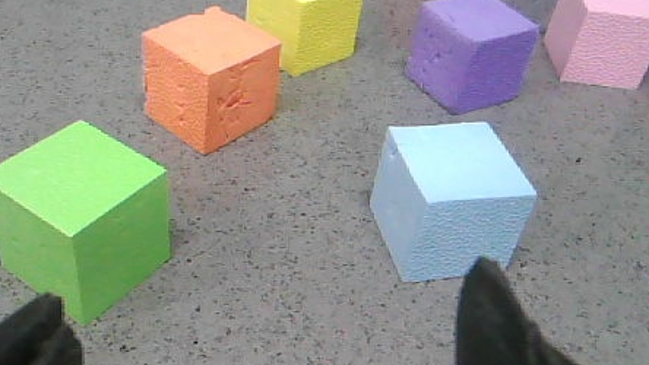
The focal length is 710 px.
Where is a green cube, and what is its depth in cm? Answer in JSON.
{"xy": [76, 202], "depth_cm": 32.0}
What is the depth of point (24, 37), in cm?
53.3
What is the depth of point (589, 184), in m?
0.460
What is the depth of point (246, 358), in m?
0.339
